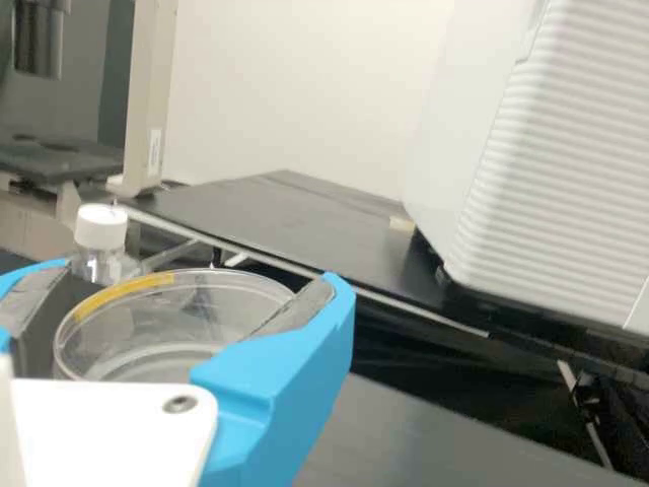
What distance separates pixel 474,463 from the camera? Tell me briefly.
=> The z-distance from the camera to pixel 474,463 is 21.2 cm.
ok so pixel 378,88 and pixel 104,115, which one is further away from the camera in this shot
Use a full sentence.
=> Of pixel 378,88 and pixel 104,115, the more remote from the camera is pixel 104,115.
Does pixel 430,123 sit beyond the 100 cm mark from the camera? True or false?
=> False
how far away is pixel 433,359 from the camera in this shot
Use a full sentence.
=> From the look of it, pixel 433,359 is 69.2 cm from the camera.
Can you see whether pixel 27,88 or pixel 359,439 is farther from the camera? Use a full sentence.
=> Checking pixel 27,88 against pixel 359,439, the farther from the camera turns out to be pixel 27,88.
